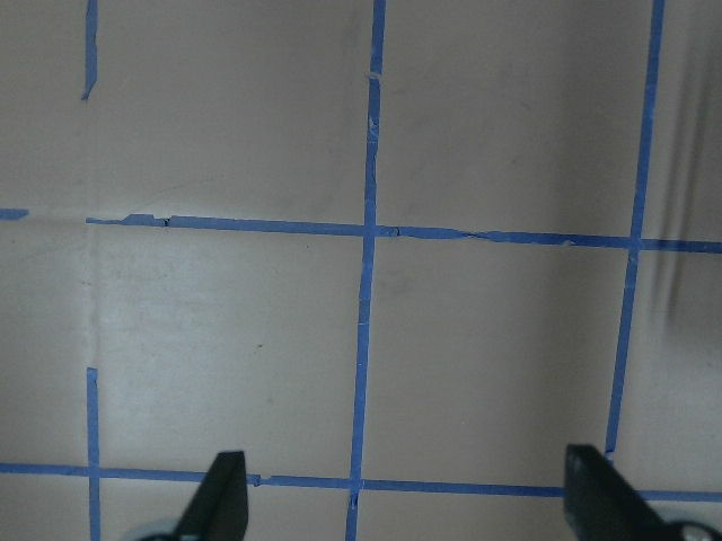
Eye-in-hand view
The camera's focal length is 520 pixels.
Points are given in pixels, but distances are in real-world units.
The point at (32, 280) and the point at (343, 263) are 0.28 m apart.
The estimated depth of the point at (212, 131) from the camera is 0.45 m.
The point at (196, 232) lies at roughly 0.46 m from the camera.
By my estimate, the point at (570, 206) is 0.46 m from the camera.
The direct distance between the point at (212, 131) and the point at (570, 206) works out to 0.32 m.
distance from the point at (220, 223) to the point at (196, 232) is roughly 0.02 m
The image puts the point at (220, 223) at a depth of 0.46 m.
